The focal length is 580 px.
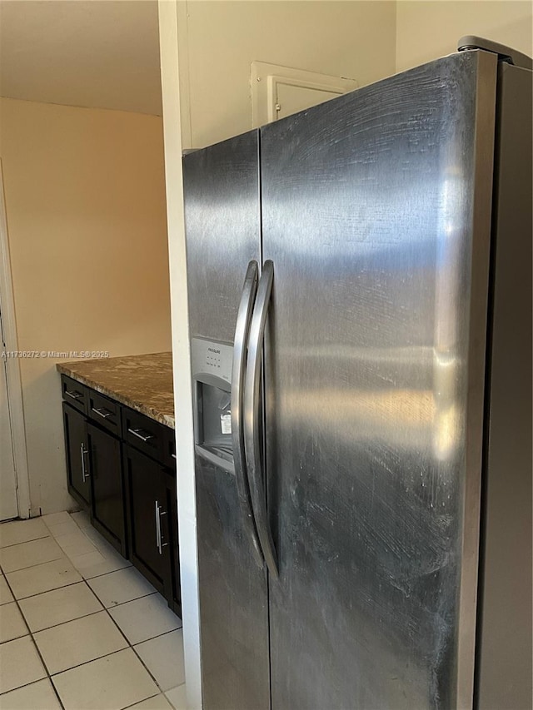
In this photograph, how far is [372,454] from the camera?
3.39 feet

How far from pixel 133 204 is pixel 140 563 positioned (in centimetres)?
219

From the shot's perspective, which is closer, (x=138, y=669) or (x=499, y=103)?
(x=499, y=103)

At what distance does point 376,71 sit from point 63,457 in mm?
2884

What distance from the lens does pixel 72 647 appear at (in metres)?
2.36

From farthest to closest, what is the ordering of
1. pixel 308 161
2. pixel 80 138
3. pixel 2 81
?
pixel 80 138 > pixel 2 81 > pixel 308 161

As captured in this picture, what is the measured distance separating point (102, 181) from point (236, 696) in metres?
2.98

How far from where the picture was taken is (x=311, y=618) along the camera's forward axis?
1253 mm

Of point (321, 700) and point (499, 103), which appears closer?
point (499, 103)

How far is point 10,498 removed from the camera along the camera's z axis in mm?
3537

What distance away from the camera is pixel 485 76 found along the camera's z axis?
832 mm

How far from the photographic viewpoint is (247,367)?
129 cm

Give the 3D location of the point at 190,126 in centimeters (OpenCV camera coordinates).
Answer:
(-21, -64, 162)

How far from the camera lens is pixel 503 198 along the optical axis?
88cm

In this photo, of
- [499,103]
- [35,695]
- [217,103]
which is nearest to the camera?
[499,103]

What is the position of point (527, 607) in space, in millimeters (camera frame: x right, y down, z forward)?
(465, 449, 1033)

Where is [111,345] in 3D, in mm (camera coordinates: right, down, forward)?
(-998, -64, 3730)

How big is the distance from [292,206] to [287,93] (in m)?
0.70

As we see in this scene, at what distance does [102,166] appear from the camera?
3564mm

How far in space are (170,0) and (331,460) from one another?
50.9 inches

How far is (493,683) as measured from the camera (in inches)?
39.4

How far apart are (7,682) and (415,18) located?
2.73 meters

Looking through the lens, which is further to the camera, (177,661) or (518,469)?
(177,661)
